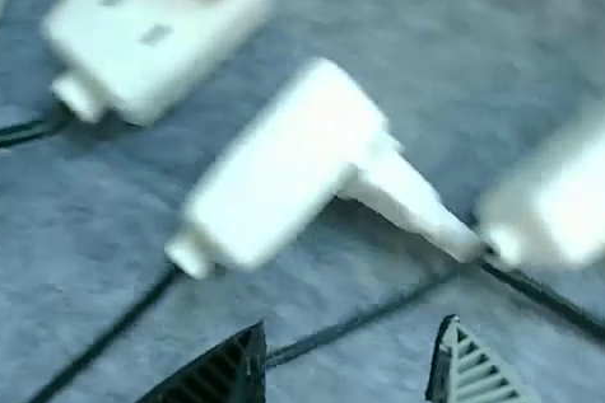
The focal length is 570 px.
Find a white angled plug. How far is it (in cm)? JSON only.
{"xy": [142, 27], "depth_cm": 13.2}
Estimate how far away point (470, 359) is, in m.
0.110
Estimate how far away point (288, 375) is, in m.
0.154
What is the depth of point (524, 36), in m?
0.159
